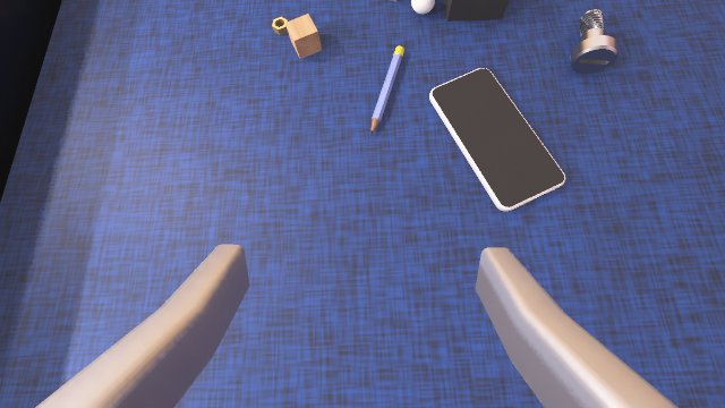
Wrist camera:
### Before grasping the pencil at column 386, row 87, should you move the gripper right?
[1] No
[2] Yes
2

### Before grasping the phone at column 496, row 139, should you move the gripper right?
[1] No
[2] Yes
2

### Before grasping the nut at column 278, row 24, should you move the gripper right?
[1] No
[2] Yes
1

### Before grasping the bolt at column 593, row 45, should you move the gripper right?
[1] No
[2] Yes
2

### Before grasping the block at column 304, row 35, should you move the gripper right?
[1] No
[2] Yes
1

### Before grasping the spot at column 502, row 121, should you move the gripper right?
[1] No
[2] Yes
2

